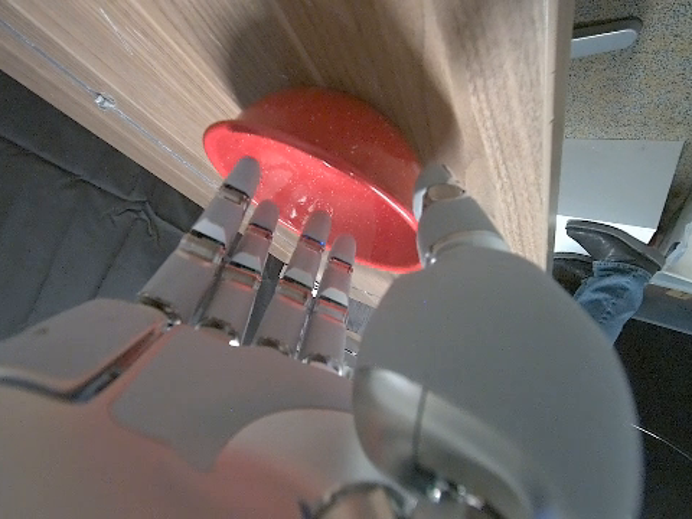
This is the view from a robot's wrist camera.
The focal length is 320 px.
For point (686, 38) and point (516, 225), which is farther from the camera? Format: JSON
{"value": "point (686, 38)"}
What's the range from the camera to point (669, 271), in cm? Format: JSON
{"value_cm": 135.9}
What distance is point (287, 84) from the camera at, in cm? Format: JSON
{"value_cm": 20.0}
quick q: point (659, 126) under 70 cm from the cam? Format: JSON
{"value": false}
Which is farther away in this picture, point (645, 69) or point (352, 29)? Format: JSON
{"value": "point (645, 69)"}
